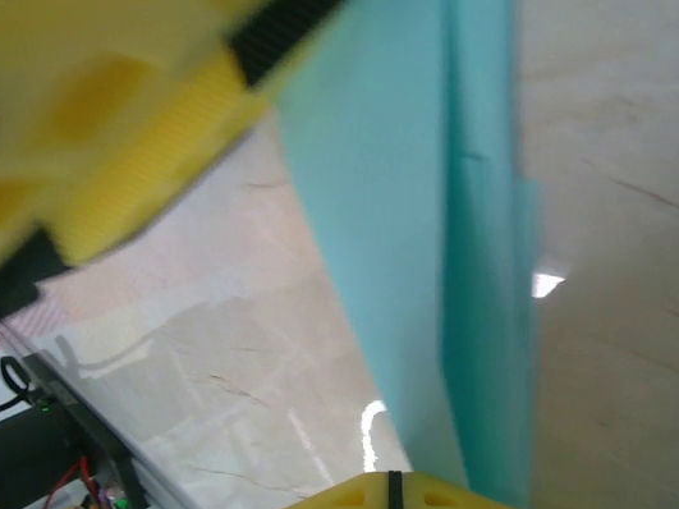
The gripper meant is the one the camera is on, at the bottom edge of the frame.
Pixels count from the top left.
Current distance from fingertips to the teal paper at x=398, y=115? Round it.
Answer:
7 centimeters away.
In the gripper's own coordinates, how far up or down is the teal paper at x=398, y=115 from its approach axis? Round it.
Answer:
Go 7 centimeters up.
